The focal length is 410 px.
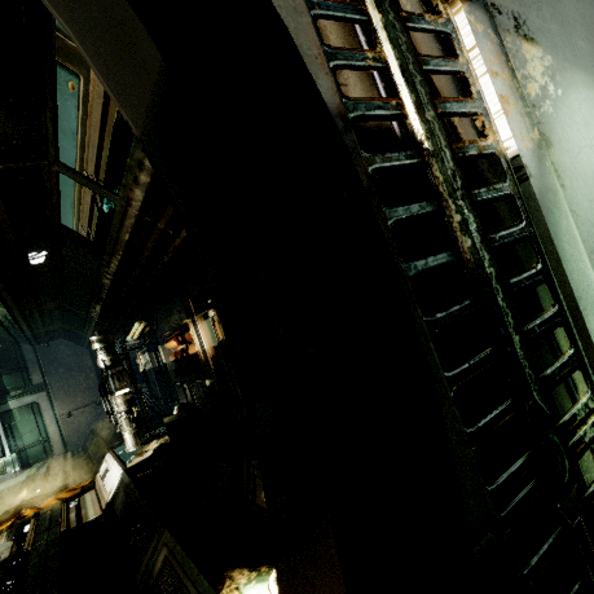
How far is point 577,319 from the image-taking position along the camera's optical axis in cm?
111

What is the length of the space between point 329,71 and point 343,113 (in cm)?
9

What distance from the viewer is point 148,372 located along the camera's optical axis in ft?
44.9

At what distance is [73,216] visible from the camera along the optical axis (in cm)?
749

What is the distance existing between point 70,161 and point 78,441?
13.6m

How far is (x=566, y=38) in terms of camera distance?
151 centimetres

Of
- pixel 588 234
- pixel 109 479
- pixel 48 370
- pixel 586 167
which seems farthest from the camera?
pixel 48 370

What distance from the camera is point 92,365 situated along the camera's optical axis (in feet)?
55.1

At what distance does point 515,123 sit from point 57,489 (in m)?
11.2

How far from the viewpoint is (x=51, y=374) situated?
16156 mm

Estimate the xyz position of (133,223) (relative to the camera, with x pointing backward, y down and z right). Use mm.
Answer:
(-4664, -826, -1771)

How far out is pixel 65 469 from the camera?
1210cm

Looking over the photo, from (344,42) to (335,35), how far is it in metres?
0.03

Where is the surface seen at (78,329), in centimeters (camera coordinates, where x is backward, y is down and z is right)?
(-1301, 93, -651)

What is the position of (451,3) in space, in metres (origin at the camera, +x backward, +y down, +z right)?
(-1.16, -0.87, 0.46)

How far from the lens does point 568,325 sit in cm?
111

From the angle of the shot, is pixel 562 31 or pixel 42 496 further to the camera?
pixel 42 496

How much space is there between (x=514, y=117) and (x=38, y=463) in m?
18.2

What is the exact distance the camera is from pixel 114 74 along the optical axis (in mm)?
830

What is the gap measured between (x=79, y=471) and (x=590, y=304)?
12.6 metres

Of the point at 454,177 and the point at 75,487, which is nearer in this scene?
the point at 454,177

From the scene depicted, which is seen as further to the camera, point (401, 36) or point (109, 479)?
point (109, 479)

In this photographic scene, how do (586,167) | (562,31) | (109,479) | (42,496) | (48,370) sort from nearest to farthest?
(586,167)
(562,31)
(109,479)
(42,496)
(48,370)
